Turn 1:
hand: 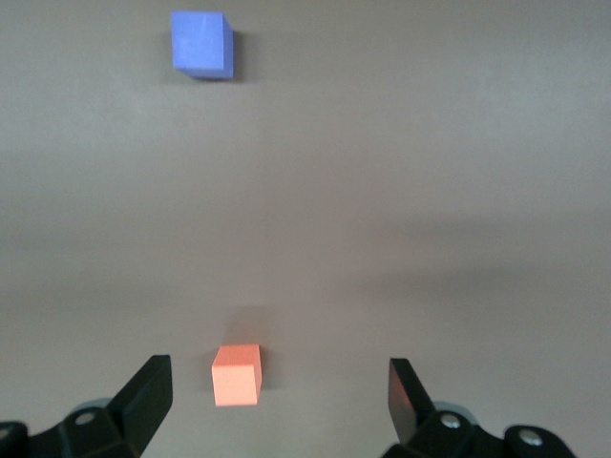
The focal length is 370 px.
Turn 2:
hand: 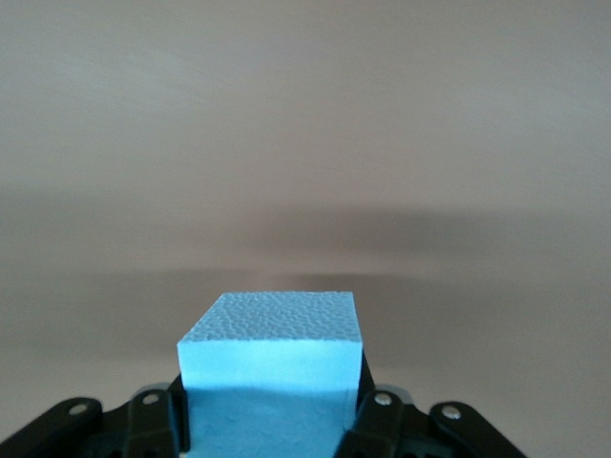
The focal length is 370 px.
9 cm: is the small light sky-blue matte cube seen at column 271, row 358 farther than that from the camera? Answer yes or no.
yes
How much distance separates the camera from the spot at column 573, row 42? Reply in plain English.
Around 22.2 cm.
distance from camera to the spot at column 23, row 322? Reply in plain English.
Somewhere near 24.1 cm.
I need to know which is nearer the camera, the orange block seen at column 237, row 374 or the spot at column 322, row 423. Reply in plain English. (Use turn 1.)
The orange block seen at column 237, row 374, it seems.
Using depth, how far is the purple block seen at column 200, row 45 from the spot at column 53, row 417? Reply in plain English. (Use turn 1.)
Estimated: 61.0 cm.
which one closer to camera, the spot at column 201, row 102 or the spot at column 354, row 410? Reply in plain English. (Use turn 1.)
I'd say the spot at column 201, row 102.
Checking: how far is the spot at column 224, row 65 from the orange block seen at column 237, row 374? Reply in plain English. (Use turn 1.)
It comes to 40.5 cm.
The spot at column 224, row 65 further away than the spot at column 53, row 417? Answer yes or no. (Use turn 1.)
no
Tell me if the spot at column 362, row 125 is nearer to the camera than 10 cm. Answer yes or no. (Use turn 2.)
no
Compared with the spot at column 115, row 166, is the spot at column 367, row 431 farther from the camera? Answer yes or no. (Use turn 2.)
no
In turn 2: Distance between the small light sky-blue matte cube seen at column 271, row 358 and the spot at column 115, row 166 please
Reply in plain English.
That's roughly 17.1 cm.
